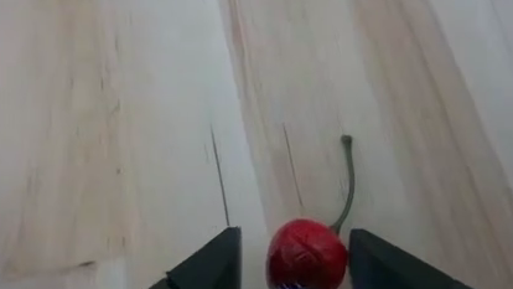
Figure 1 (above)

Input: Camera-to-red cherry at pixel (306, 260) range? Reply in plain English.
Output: Measured from the camera, the red cherry at pixel (306, 260) is 9.8 centimeters away.
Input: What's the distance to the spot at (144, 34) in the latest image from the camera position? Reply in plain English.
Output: The spot at (144, 34) in the latest image is at a depth of 15.2 centimeters.
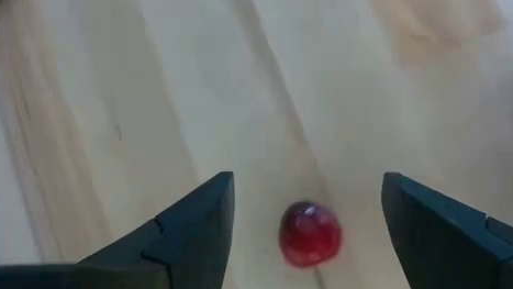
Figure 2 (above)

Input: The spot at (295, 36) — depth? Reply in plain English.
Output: The scene depth at the spot at (295, 36) is 14.1 centimeters.
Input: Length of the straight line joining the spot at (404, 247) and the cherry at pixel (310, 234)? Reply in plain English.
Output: Between the spot at (404, 247) and the cherry at pixel (310, 234), the distance is 3.5 centimeters.
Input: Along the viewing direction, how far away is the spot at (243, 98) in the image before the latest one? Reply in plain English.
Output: From the lens, the spot at (243, 98) in the image before the latest one is about 14.0 centimeters away.
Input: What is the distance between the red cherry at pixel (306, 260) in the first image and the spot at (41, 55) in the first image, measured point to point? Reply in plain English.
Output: The straight-line distance between the red cherry at pixel (306, 260) in the first image and the spot at (41, 55) in the first image is 12.5 centimeters.
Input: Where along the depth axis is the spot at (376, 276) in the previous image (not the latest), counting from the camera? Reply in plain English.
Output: Relative to the camera, the spot at (376, 276) in the previous image (not the latest) sits at a depth of 8.5 centimeters.
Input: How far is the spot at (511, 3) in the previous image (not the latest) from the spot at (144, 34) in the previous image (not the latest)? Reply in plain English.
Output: Measured in 3D, the distance from the spot at (511, 3) in the previous image (not the latest) to the spot at (144, 34) in the previous image (not the latest) is 13.2 centimeters.
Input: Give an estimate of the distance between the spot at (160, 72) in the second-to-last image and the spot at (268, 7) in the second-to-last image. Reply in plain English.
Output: From the spot at (160, 72) in the second-to-last image to the spot at (268, 7) in the second-to-last image it is 4.6 centimeters.
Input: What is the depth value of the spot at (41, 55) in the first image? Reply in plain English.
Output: The camera sees the spot at (41, 55) in the first image at a depth of 15.4 centimeters.
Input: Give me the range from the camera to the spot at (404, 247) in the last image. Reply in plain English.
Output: The camera is separated from the spot at (404, 247) in the last image by 9.2 centimeters.
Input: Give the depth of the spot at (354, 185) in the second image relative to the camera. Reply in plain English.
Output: From the lens, the spot at (354, 185) in the second image is about 13.5 centimeters away.
